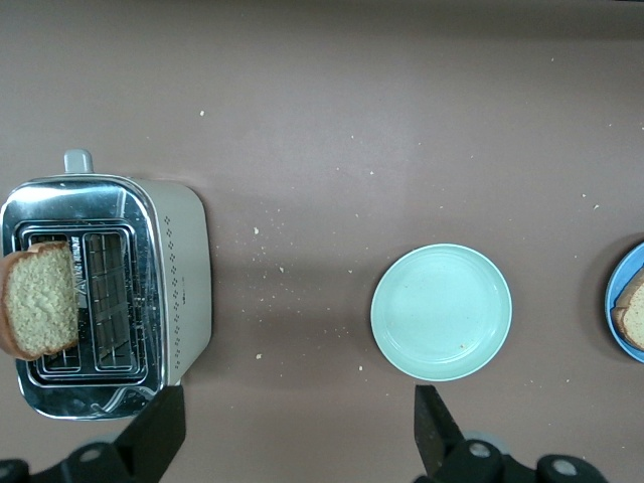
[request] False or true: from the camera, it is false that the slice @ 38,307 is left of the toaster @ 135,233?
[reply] false
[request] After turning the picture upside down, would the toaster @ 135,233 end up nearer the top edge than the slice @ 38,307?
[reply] no
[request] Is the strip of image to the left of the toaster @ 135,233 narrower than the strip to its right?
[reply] yes
